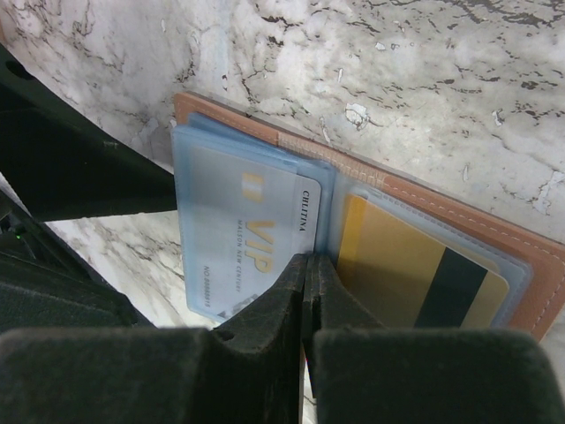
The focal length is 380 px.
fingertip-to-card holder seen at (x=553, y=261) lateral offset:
right 66 millimeters
